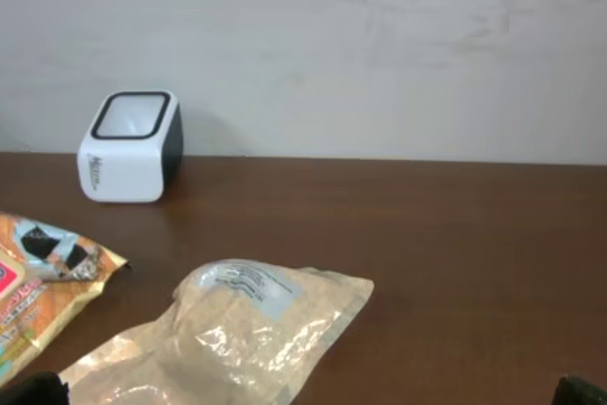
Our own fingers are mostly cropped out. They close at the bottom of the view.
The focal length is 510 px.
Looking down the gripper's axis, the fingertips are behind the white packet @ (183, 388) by 0.148 metres.
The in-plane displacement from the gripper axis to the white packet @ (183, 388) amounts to 0.071 metres left and 0.139 metres down.
